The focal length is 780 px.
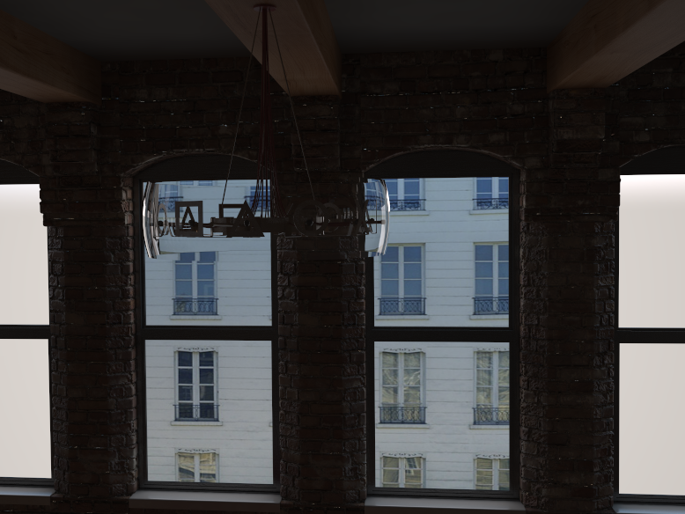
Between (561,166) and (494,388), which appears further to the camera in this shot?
(494,388)

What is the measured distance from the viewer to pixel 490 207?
480cm

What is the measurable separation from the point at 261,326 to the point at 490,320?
143 centimetres

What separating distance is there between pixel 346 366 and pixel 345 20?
80.3 inches

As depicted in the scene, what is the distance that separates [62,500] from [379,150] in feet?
9.67

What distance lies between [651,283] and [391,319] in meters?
1.57

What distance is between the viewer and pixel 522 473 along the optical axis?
4.76 metres

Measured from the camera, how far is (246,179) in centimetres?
217

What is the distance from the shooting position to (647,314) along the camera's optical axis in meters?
4.77

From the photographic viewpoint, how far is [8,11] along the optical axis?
3503mm

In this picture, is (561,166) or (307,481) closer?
(561,166)

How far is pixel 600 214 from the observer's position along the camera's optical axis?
4572mm

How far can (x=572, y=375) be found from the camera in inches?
182

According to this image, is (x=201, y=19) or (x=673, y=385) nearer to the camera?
(x=201, y=19)

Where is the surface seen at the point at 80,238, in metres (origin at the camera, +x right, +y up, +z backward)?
(-1.63, 0.11, -4.78)

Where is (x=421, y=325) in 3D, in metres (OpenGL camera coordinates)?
(0.49, -0.42, -4.86)

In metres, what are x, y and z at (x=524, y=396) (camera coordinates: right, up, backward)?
(1.08, -0.83, -4.72)

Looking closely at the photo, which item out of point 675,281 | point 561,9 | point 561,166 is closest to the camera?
point 561,9

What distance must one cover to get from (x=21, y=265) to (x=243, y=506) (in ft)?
6.92

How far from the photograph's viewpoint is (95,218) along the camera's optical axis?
188 inches

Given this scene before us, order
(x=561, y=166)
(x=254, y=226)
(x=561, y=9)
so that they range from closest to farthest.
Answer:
1. (x=254, y=226)
2. (x=561, y=9)
3. (x=561, y=166)

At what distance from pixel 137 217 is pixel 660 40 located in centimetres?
317

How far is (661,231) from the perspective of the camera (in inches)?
187
